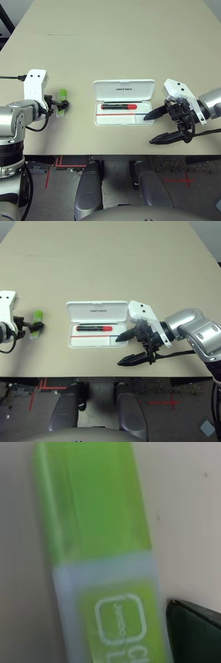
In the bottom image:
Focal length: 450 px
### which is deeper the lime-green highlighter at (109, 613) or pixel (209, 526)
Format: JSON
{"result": "pixel (209, 526)"}

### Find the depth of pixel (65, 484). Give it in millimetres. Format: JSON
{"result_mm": 113}

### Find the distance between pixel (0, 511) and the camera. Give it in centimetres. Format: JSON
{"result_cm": 12.1}

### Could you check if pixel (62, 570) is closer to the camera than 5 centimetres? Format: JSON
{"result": false}

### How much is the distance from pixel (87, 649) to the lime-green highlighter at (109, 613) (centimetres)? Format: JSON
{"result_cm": 1.0}

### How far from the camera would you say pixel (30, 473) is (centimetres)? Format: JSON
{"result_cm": 12.4}

